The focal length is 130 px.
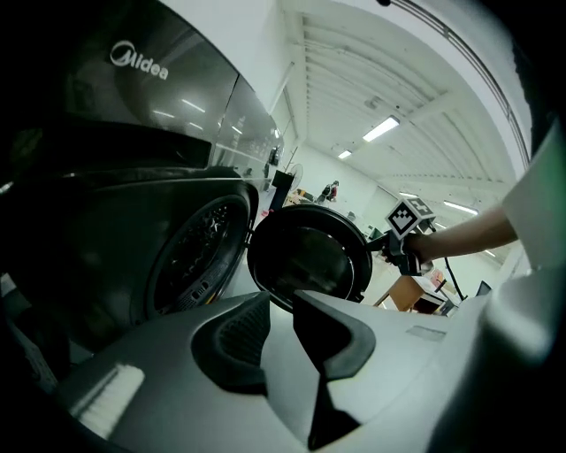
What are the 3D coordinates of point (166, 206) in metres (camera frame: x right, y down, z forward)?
(-0.116, -0.019, 0.109)

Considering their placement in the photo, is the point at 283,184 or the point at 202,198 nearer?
the point at 202,198

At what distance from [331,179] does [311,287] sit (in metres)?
5.851

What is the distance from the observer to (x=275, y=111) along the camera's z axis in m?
2.032

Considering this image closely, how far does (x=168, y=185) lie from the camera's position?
99mm

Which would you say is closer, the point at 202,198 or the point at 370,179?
the point at 202,198

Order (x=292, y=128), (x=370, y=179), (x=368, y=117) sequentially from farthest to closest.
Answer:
(x=370, y=179), (x=292, y=128), (x=368, y=117)

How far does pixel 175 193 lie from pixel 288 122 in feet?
12.750

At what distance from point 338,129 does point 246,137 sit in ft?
13.665

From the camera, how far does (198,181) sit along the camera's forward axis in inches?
5.26

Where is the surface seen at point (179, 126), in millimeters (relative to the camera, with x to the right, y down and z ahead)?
(-87, -85, 82)

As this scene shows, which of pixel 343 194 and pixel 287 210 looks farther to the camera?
pixel 343 194

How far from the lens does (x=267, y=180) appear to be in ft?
1.353

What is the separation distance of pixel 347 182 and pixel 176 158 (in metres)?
6.369

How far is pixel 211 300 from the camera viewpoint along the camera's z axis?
0.413 metres

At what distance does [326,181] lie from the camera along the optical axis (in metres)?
5.498

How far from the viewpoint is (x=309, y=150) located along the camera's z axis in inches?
203.06

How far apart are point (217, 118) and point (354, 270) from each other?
494mm

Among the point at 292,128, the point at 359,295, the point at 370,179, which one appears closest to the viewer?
the point at 359,295

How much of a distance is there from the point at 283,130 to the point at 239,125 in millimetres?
3551

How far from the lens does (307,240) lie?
43.2 centimetres

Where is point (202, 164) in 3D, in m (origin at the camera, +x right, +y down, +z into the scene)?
(-0.090, -0.070, 0.129)

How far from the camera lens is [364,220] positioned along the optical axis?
18.832 feet
